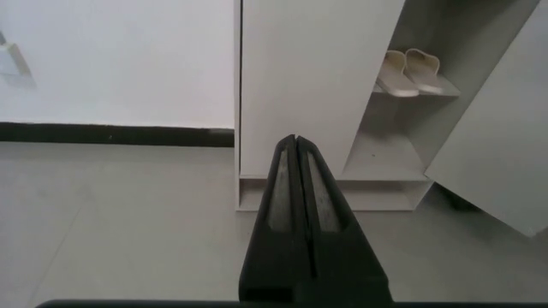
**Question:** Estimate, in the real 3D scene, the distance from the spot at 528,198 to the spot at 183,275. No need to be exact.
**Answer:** I get 68 centimeters.

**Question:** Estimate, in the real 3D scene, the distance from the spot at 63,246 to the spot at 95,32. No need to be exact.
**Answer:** I get 47 centimeters.

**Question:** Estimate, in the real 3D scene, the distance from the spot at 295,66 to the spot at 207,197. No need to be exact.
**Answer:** I get 42 centimeters.

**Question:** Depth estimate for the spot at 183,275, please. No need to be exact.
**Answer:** Close to 57 centimeters.

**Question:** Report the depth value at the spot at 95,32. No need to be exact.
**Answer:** Approximately 62 centimeters.

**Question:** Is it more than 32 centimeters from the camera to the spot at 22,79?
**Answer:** Yes.

